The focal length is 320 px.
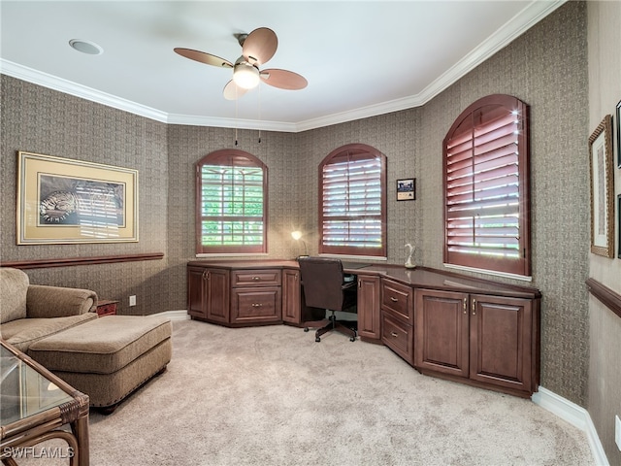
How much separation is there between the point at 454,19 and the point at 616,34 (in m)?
1.15

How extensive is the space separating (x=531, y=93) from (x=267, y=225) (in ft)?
11.2

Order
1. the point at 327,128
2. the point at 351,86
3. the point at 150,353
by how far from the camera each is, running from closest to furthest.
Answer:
the point at 150,353 → the point at 351,86 → the point at 327,128

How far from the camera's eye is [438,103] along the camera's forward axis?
11.4 feet

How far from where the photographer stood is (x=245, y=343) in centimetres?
353

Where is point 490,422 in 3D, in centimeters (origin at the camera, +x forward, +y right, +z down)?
(206, 115, 121)

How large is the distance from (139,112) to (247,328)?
3.10 meters

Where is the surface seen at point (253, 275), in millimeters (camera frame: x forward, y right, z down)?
(4082, -720, 535)

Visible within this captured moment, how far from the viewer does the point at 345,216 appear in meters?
4.37

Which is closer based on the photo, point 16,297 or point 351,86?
point 16,297

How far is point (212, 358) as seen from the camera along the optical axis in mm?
3086

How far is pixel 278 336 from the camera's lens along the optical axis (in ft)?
12.3

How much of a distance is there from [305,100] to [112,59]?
6.57 ft

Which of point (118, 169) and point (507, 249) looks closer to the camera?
point (507, 249)

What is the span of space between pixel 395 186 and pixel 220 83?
2325mm

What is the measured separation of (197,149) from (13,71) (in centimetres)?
197

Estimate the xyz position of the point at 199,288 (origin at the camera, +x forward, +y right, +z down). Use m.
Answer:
(4.32, -1.49, 0.75)

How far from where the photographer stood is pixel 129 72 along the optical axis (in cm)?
322

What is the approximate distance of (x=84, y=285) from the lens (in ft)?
12.0

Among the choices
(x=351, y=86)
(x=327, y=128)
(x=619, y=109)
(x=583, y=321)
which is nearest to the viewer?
(x=619, y=109)

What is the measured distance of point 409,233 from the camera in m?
3.86

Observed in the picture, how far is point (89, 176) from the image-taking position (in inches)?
146

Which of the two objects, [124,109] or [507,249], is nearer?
[507,249]
